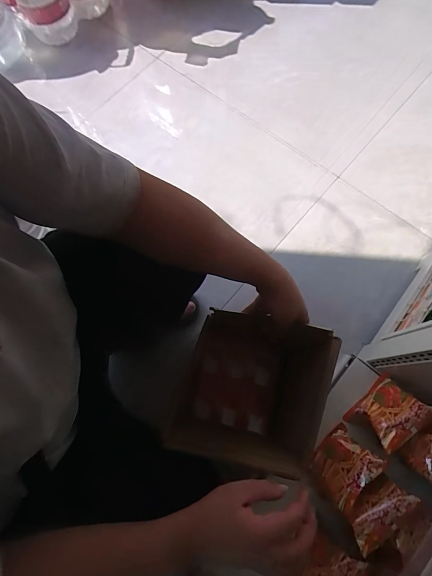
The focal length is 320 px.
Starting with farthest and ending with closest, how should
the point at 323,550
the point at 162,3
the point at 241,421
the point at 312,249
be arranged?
the point at 162,3
the point at 312,249
the point at 241,421
the point at 323,550

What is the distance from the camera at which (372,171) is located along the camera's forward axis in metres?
1.054

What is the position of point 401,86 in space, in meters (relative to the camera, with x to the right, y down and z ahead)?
(0.649, -0.701, 1.133)

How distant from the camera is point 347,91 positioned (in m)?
1.174

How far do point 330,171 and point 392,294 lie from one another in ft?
1.472

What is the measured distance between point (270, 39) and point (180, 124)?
0.484 metres

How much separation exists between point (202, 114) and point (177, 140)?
136 millimetres

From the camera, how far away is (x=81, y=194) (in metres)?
0.340

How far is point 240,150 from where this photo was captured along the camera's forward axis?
1080 millimetres

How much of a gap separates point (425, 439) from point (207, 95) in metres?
1.216

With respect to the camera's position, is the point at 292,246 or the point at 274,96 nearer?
the point at 292,246

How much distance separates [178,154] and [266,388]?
82.8cm

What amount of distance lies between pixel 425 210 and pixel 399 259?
0.191m

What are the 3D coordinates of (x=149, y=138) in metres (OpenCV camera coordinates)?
(-0.237, -0.534, 1.172)

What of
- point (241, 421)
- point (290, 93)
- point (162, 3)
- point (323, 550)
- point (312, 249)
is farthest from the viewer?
point (162, 3)

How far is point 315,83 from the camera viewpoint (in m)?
1.190

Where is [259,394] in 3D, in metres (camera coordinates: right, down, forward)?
(0.104, 0.257, 0.766)

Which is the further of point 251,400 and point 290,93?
point 290,93

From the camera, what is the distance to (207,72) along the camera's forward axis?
1191 millimetres

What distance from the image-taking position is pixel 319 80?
118.4 cm

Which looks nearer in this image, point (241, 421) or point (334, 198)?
point (241, 421)

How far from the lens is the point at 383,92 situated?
45.23 inches

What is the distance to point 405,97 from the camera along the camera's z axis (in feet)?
3.700
